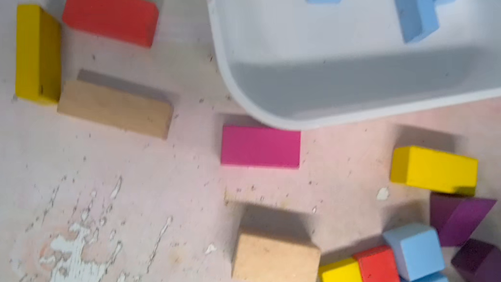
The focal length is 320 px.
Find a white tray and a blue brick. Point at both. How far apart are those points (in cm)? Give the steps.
White tray: at (316, 66), depth ≈ 26.6 cm
Blue brick: at (413, 241), depth ≈ 24.1 cm
Offset in the image plane ≈ 14.4 cm
Depth offset = 26.6 - 24.1 = 2.5 cm
Straight-line distance = √(offset in the image plane² + depth offset²) = √(14.4² + 2.5²) = 14.6 cm
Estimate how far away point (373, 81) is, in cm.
27.4
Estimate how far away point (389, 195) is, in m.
0.271
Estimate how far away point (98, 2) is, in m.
0.239
